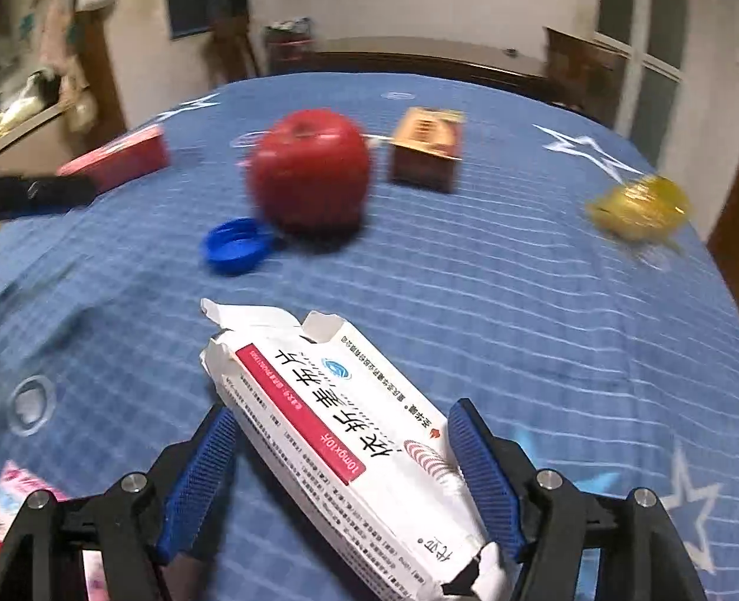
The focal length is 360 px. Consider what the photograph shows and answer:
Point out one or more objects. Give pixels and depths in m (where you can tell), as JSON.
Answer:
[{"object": "torn white medicine box", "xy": [340, 449], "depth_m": 0.089}, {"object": "pink packet", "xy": [10, 514]}]

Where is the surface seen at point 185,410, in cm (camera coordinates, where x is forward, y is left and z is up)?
(13.0, 7.5, -4.5)

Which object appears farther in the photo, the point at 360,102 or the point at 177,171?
the point at 360,102

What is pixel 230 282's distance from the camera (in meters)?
0.183

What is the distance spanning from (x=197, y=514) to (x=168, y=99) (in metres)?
1.820

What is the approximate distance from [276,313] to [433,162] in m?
0.166

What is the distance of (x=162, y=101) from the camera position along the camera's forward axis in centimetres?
127.6

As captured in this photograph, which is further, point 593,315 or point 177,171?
point 177,171

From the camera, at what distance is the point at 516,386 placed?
0.143 meters

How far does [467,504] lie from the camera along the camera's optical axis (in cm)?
8.5

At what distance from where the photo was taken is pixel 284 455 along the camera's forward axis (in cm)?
9.2

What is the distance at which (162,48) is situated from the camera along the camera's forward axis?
44.88 inches

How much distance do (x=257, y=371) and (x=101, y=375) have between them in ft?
0.336

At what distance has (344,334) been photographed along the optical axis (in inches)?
5.19

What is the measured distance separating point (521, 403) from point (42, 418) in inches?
8.91

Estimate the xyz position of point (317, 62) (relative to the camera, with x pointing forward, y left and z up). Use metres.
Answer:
(0.938, 0.144, 0.739)

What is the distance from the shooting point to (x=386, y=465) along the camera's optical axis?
0.088 metres

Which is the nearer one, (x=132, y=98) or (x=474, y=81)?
(x=474, y=81)
